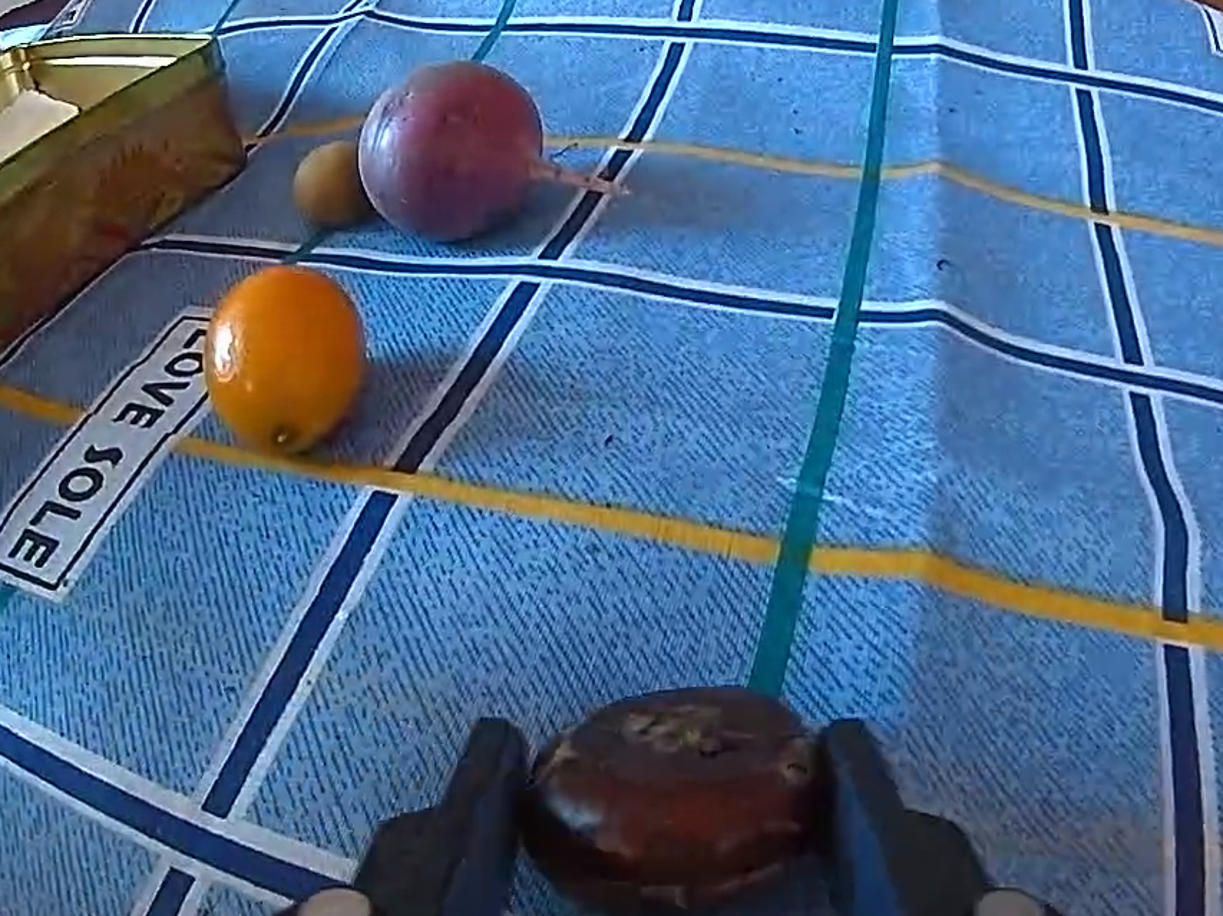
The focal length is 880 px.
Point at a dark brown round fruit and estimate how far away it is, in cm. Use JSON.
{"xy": [676, 806], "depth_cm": 9.8}
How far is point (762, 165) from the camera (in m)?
0.26
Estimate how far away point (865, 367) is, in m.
0.19
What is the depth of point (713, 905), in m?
0.10
